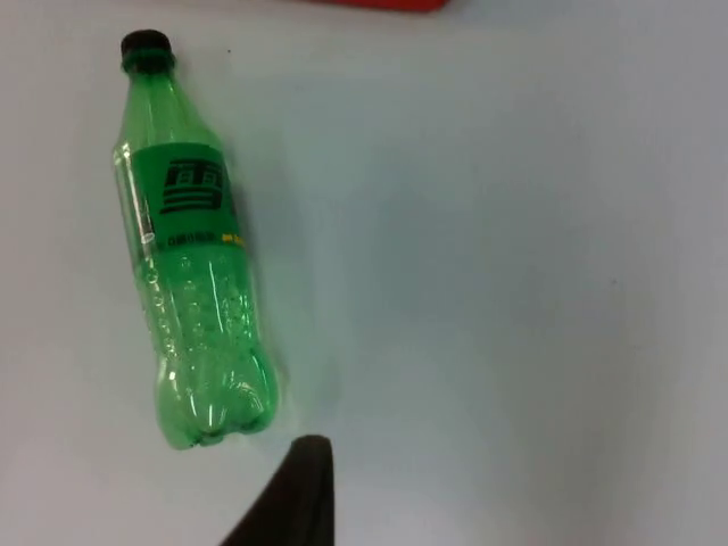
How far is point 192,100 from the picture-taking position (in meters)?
0.44

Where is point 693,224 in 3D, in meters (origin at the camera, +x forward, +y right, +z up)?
(0.390, 0.184, 0.038)

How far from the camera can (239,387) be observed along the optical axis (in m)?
0.35

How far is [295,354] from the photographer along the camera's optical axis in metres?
0.40

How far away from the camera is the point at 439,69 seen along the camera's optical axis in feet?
1.40

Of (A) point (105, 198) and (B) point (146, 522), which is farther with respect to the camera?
(A) point (105, 198)

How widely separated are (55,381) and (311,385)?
152 mm

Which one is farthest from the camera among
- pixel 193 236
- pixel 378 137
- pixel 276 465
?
pixel 378 137

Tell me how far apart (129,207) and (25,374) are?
126 millimetres

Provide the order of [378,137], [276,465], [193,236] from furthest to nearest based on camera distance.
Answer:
[378,137] → [276,465] → [193,236]

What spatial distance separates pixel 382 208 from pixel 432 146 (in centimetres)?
4.9

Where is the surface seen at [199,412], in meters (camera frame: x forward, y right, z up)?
(0.353, -0.083, -0.061)

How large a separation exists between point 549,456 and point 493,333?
2.83 inches

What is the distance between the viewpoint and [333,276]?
1.331 ft

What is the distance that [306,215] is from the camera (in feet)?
1.36

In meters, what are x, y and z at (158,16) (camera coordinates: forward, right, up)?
(0.456, -0.133, 0.180)

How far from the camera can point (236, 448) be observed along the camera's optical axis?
0.39 meters

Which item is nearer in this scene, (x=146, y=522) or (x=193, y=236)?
(x=193, y=236)

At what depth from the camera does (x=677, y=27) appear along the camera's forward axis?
416 millimetres

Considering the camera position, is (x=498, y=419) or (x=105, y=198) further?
(x=105, y=198)

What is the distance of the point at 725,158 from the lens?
39.6 centimetres

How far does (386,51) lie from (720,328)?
25.2cm

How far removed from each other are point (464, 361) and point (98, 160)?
0.26m
